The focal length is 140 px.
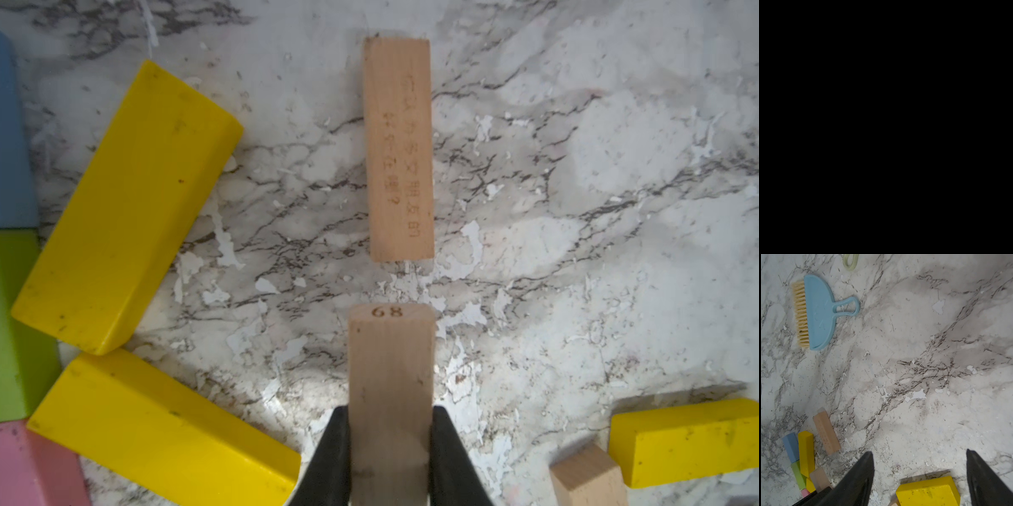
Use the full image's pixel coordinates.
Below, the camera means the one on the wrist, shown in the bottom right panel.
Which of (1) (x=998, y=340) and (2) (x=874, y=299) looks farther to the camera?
(2) (x=874, y=299)

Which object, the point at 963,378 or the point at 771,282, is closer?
the point at 963,378

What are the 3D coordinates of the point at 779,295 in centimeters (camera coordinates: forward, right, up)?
(35.7, -22.3, 16.8)

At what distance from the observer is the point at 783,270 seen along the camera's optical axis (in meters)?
0.337

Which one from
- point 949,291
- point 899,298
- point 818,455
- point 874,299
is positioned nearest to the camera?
point 949,291

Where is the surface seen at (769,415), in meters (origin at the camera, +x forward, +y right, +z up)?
(0.460, -0.306, -0.089)

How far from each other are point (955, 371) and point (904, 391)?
0.076m

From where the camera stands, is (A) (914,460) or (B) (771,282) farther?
(B) (771,282)

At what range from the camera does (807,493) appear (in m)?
0.367

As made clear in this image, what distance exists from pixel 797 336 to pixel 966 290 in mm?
315

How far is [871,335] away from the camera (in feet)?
0.744

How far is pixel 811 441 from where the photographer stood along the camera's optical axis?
0.351 meters

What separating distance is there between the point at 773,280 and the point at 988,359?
449mm

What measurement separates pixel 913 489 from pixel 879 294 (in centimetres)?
26.2

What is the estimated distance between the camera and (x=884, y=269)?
201 millimetres

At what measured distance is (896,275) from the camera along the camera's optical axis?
191mm

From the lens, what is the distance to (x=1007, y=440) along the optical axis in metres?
0.136

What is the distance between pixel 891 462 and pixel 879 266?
27.3cm

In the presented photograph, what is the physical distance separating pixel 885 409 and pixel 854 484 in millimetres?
155

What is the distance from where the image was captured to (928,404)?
0.608 feet

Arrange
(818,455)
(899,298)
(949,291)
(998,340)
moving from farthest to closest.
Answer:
(818,455) → (899,298) → (949,291) → (998,340)

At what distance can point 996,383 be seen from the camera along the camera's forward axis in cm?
13.6

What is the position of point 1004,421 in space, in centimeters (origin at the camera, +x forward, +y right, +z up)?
(13.6, 12.8, -4.2)
